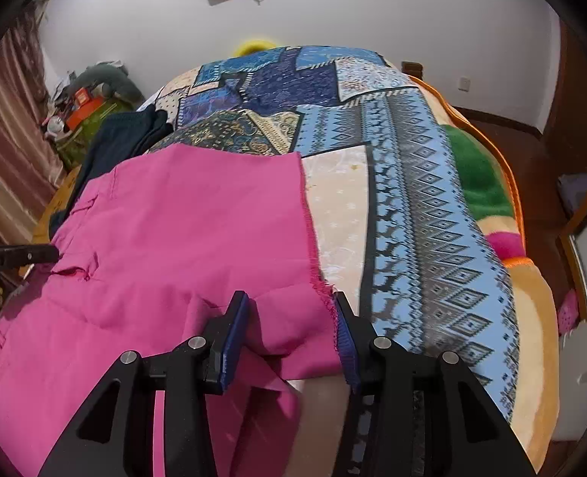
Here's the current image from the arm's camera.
the point at 212,198 distance from lens - 19.9 centimeters
the point at 138,79 distance from the point at 301,132 - 159.7 centimeters
measured depth of the point at 431,108 - 22.6 centimeters
the point at 433,330 depth estimate - 9.3 centimeters
farther item, the point at 92,291 vs the point at 138,79 - the point at 138,79
camera-nearest of the point at 291,369 and the point at 301,132 - the point at 291,369
estimated 3D distance, the point at 433,330 to the point at 291,369 - 7.4 centimeters
